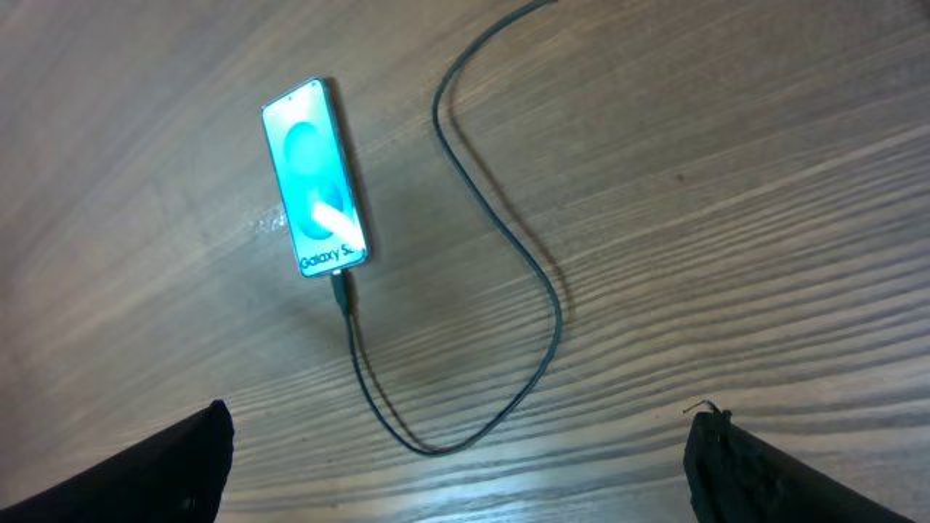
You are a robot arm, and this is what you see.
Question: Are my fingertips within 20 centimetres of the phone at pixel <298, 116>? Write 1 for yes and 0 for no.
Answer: 0

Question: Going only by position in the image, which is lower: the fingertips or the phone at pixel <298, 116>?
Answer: the fingertips

